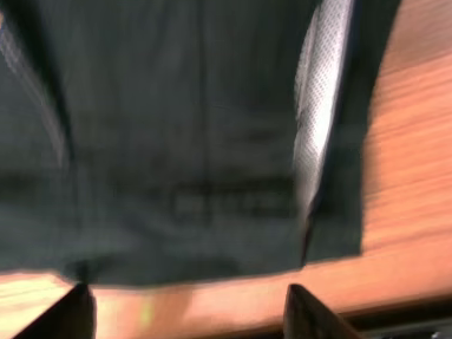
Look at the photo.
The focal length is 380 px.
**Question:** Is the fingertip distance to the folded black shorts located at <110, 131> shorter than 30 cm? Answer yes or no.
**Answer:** yes

